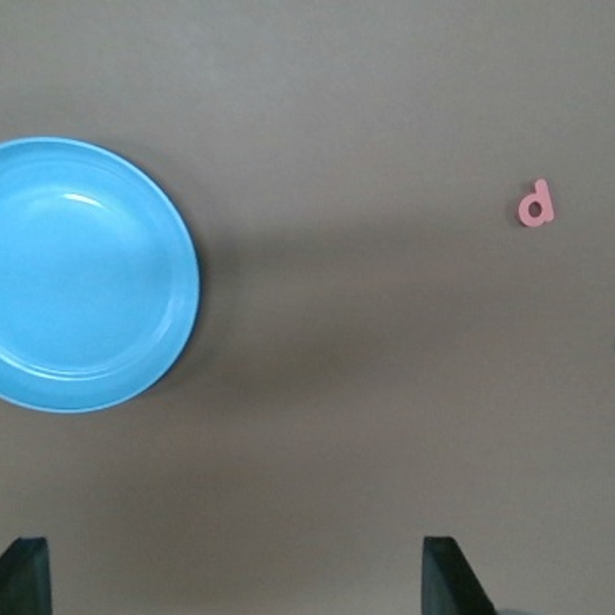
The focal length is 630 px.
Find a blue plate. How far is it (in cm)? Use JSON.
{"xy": [56, 271], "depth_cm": 45.8}
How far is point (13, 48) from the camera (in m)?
0.422
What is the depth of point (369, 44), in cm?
43.2
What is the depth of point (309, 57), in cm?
43.3
